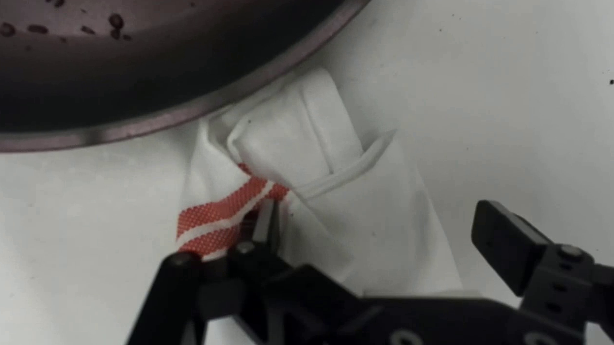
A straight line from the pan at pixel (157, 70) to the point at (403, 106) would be 4.9 inches long.
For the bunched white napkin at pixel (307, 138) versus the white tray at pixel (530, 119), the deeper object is the white tray.
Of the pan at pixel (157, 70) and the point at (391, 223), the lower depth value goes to the pan at pixel (157, 70).
